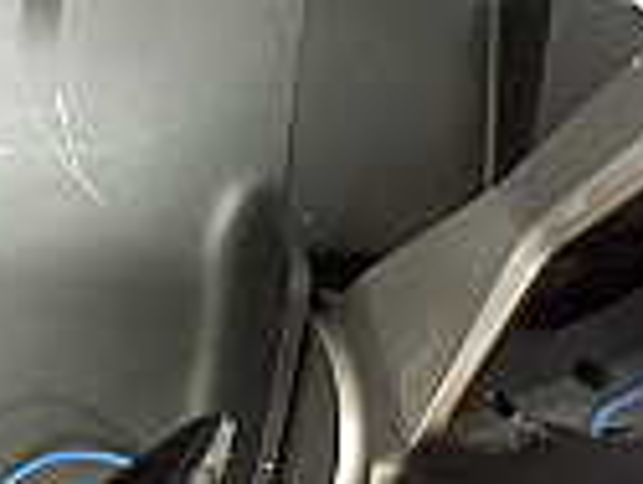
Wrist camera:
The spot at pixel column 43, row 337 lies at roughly 20.9 cm from the camera.
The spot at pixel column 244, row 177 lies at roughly 25.0 cm from the camera.
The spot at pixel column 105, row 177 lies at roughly 21.9 cm from the camera.
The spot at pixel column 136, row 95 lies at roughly 22.5 cm from the camera.
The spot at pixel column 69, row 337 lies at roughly 21.4 cm from the camera.
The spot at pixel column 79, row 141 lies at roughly 21.3 cm from the camera.
